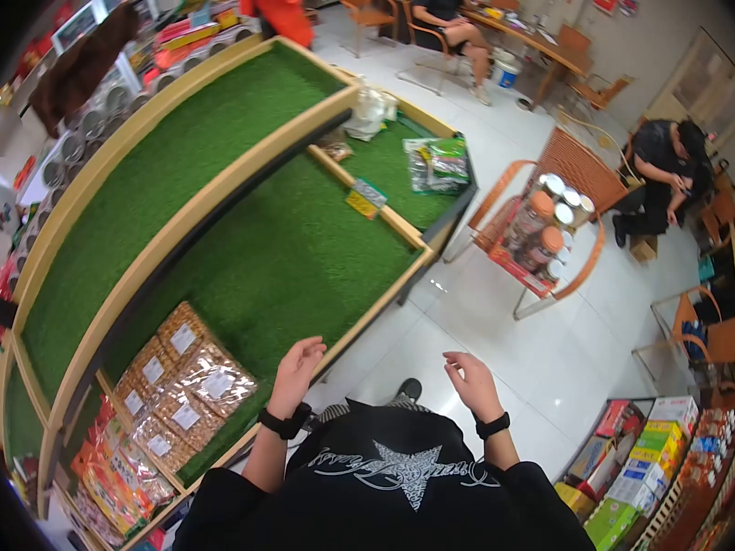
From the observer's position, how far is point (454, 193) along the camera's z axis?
3.401ft

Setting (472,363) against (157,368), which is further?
(157,368)

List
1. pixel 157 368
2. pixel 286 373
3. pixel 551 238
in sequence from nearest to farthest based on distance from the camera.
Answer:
pixel 286 373 < pixel 157 368 < pixel 551 238

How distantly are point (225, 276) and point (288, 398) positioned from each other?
58.9 centimetres

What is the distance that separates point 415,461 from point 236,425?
0.669 metres

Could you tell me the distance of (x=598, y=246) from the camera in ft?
2.867

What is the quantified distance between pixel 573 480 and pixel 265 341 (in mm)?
1767

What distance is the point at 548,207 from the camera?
83.1cm

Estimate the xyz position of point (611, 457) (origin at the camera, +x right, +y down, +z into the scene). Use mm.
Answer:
(1360, 1066, 873)

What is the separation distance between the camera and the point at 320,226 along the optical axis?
883 millimetres

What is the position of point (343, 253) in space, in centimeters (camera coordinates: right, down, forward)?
(-7.3, -6.8, 87.3)

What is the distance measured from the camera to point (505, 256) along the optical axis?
1.014 metres

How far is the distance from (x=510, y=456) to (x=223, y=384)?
70.8 cm

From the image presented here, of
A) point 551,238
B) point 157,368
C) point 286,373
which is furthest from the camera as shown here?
point 551,238

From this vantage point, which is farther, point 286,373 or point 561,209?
point 561,209

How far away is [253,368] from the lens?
0.759 m

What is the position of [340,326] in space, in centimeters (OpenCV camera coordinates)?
(-7.9, 14.8, 81.4)

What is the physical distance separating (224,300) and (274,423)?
1.837 feet

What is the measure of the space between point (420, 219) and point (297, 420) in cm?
78.7

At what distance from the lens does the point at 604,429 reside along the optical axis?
3.428 feet

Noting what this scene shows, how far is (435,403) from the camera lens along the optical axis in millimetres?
1335

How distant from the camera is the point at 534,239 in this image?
0.916 meters
